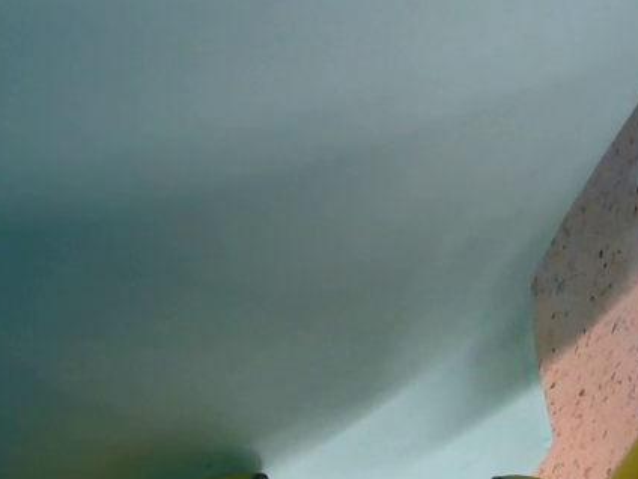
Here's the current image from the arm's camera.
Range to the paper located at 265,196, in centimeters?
8.1
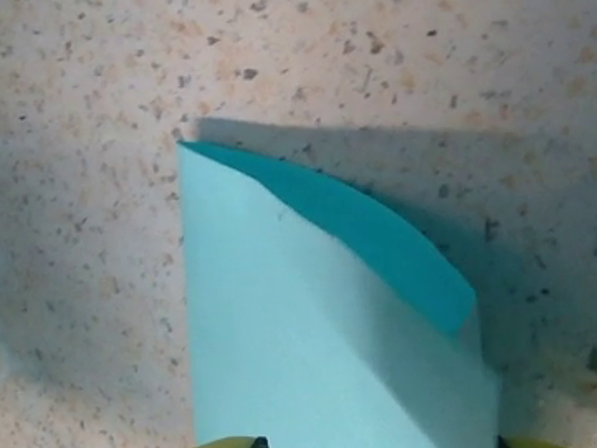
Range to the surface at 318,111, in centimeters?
11.8
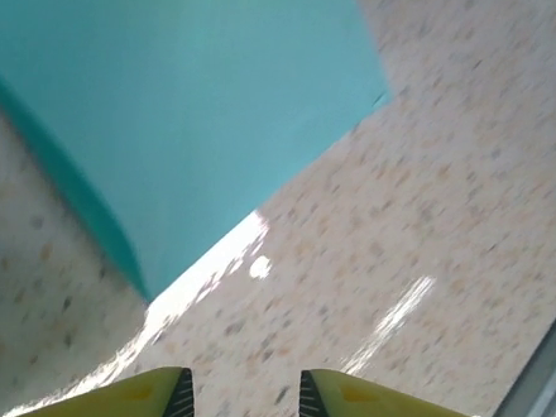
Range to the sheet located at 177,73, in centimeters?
11.6
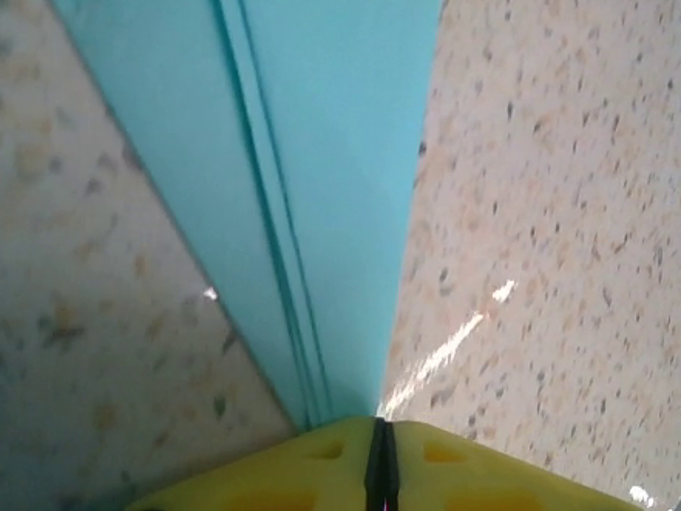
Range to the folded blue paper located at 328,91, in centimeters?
7.6
